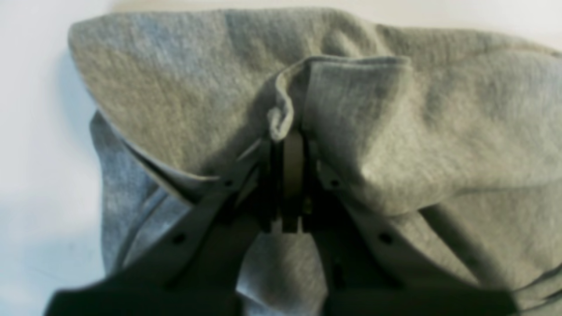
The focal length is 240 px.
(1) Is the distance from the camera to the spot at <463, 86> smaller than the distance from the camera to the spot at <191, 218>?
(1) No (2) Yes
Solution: (1)
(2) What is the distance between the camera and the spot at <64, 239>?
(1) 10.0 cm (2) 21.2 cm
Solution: (1)
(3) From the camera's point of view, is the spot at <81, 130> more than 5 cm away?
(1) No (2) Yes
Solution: (2)
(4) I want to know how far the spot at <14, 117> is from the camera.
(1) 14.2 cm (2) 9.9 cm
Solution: (2)
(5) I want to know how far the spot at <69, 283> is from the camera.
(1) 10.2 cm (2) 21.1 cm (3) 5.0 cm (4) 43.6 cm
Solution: (1)
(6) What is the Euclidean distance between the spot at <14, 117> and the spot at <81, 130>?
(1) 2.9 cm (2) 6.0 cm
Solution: (1)
